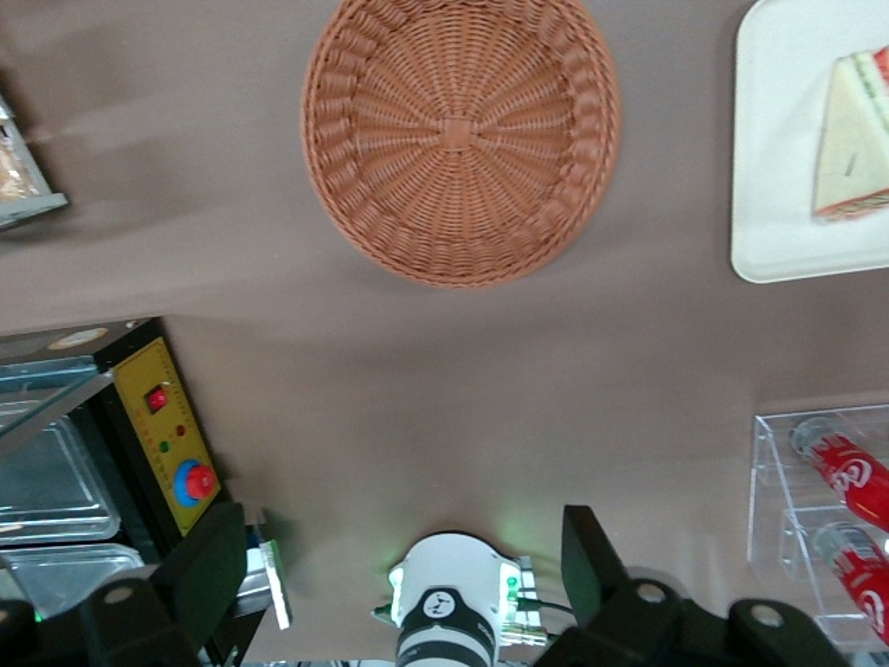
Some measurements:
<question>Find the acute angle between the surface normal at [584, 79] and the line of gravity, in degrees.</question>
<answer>59</answer>
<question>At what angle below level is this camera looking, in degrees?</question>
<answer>66</answer>
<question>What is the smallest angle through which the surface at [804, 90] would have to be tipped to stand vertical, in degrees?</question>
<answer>90</answer>
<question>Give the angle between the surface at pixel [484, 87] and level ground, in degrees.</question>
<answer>1</answer>
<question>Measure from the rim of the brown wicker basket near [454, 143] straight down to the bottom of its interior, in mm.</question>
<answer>45</answer>
